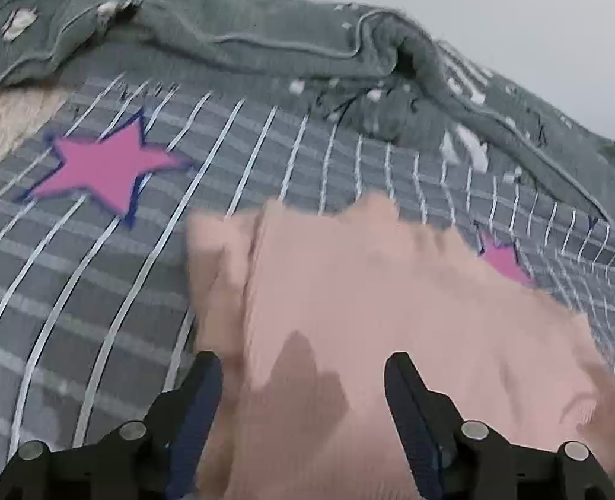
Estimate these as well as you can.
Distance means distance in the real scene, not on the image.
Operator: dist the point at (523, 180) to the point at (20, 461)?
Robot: about 653 millimetres
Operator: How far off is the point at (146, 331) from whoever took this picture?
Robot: about 205 millimetres
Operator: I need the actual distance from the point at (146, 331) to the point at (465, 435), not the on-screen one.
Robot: about 191 millimetres
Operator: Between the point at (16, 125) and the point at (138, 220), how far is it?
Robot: about 274 millimetres
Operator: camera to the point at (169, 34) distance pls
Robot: about 416 millimetres
